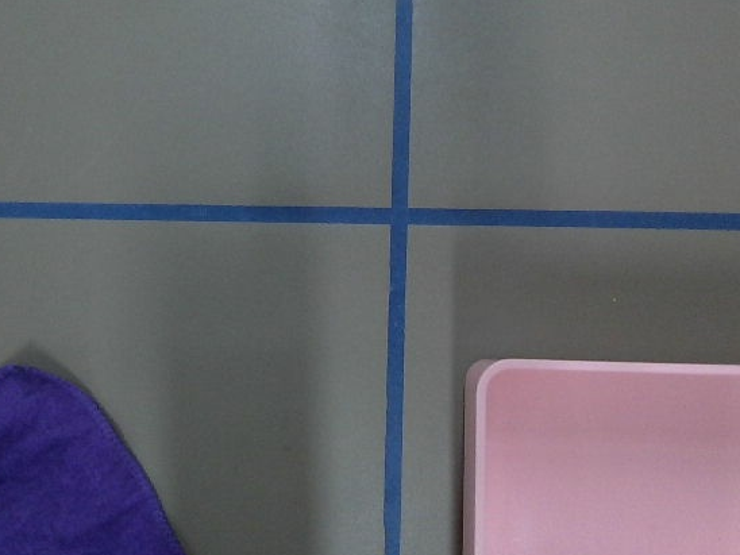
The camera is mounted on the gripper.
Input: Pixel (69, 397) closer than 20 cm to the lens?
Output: No.
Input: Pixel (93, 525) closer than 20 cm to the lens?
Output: No.
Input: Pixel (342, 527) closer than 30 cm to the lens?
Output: No.
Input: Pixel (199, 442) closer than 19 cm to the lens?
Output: No.
